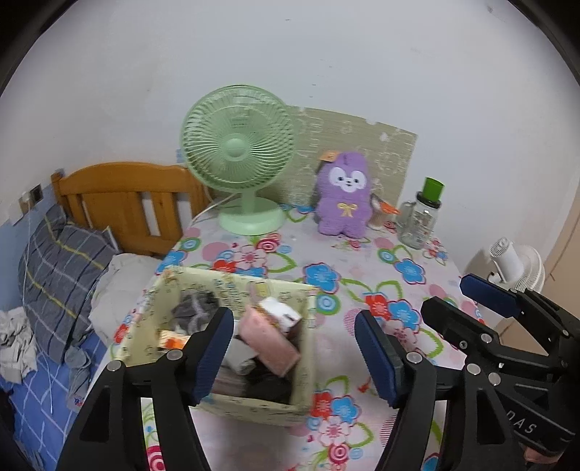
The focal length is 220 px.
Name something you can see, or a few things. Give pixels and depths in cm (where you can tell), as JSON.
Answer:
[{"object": "fan", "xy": [237, 149], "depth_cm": 33.9}, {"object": "wall", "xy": [326, 54]}, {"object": "purple plush", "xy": [344, 192], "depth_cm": 49.5}, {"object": "box", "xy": [232, 283], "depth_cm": 26.4}]

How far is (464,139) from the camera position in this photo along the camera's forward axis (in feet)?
1.468

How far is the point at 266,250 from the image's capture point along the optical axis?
467 mm

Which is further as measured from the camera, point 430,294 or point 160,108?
point 160,108

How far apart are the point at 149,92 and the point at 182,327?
2.208ft

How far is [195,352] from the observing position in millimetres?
77

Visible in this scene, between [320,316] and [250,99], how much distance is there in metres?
0.375

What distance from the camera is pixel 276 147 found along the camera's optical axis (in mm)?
358

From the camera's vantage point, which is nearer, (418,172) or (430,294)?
(430,294)

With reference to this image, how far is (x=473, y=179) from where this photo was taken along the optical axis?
514 millimetres

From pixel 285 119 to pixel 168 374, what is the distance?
386mm

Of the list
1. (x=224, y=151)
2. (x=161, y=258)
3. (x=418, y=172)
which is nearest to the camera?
(x=224, y=151)

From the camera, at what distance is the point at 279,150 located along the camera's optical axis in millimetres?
366

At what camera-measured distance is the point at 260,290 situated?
26.8cm

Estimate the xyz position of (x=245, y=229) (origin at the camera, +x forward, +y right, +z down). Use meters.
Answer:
(0.499, -0.106, -0.054)

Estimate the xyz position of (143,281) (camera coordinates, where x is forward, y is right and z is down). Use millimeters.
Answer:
(447, -359, 69)

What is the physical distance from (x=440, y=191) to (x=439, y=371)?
1.698 feet

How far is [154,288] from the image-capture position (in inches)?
9.03
